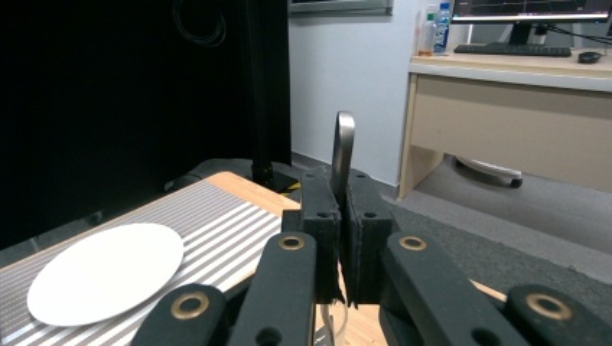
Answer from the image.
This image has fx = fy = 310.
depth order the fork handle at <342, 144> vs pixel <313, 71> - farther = pixel <313, 71>
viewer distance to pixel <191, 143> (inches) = 68
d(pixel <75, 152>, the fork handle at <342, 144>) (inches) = 64
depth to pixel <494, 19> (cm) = 144
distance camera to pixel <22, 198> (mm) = 1288
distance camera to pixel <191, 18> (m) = 1.46
